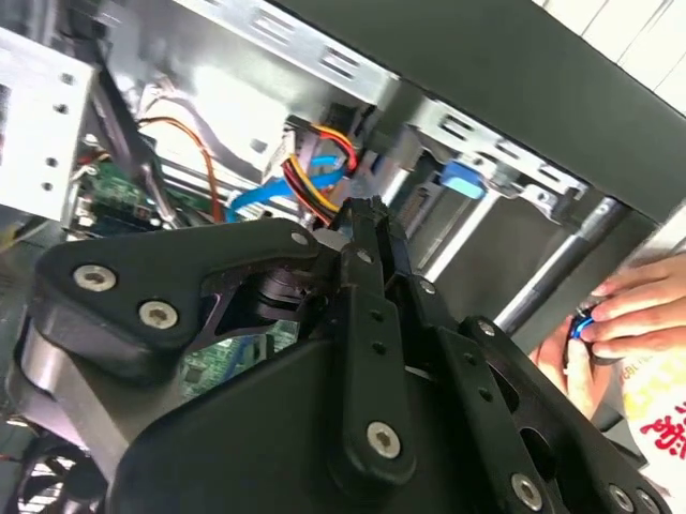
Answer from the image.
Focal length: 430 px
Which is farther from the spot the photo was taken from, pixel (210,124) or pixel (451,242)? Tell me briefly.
Pixel (210,124) is the more distant one.
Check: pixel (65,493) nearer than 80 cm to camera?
yes
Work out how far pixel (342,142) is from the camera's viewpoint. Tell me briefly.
Looks like 21.3 cm.
